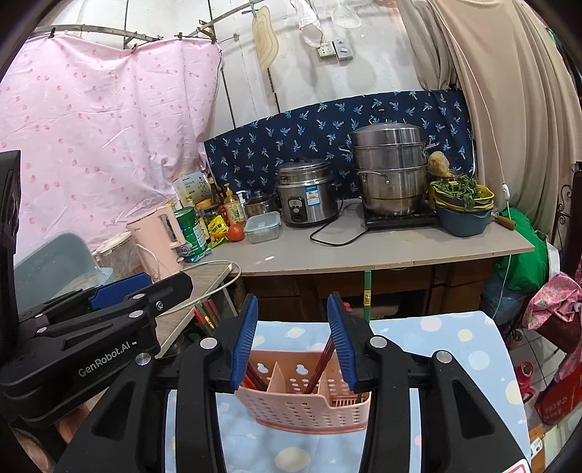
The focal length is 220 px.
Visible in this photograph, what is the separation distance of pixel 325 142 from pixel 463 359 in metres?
1.029

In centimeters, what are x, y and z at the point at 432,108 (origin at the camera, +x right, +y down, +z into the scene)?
(66.7, -64.8, 77.4)

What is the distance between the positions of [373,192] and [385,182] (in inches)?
2.67

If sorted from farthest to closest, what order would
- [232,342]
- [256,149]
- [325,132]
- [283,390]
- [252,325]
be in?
[256,149] > [325,132] > [283,390] > [252,325] > [232,342]

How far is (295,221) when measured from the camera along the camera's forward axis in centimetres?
92.1

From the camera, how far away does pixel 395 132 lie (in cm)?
60.7

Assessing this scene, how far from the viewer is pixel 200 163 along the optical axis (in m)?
1.175

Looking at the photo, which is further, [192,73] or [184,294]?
[192,73]

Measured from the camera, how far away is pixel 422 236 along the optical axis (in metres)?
0.667

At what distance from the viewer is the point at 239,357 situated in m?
0.079

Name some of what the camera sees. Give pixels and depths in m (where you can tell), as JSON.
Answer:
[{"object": "yellow band", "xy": [367, 297]}, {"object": "basket", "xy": [305, 411], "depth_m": 0.219}, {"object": "red chopsticks", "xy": [322, 366], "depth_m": 0.240}]

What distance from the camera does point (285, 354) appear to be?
0.268 m

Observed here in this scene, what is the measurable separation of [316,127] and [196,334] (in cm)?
102.8

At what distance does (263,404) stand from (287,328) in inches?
10.46

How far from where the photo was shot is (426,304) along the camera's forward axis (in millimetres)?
771

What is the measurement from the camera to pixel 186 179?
1.071 metres

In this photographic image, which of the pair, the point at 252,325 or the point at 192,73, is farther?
the point at 192,73

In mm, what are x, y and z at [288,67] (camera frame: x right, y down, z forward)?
(-24, -969, 952)
